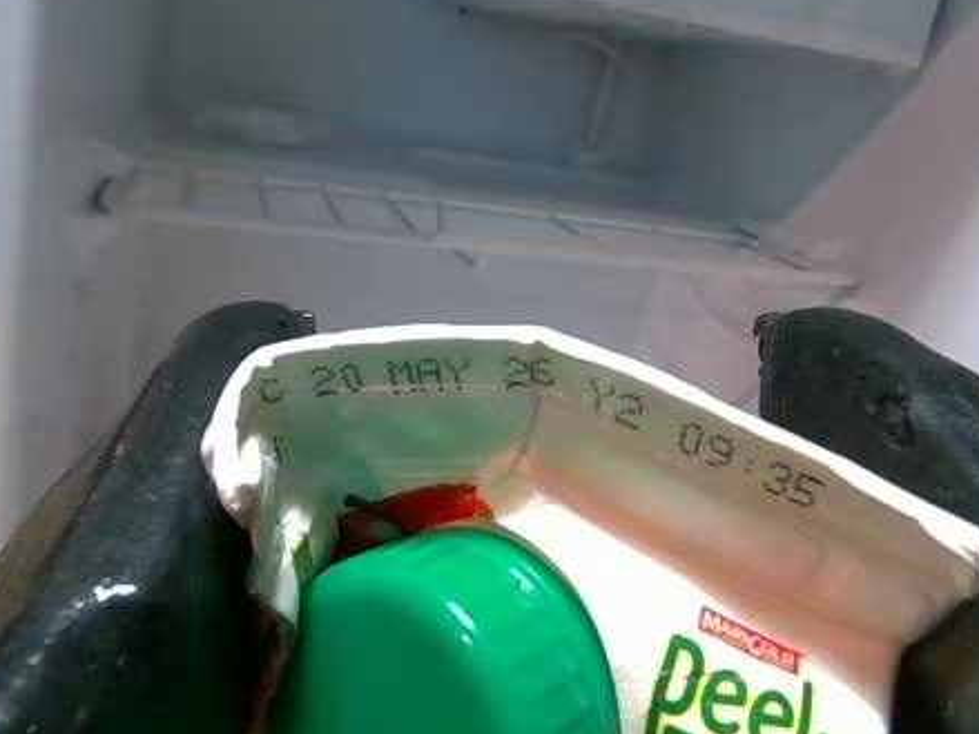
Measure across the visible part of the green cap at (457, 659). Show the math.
Real span ≈ 2.2 cm
Edges: (293, 659), (605, 659)
Span in the image = 605 - 293 = 312 px
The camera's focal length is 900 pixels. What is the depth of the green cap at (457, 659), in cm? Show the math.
Depth = focal length * real span / span in the image = 900 * 2.2 / 312 = 6.3 cm
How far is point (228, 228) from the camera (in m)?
0.356
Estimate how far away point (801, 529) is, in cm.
6.2
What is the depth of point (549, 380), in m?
0.069
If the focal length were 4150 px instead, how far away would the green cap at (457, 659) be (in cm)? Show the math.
Depth = focal length * real span / span in the image = 4150 * 2.2 / 312 = 29.3 cm
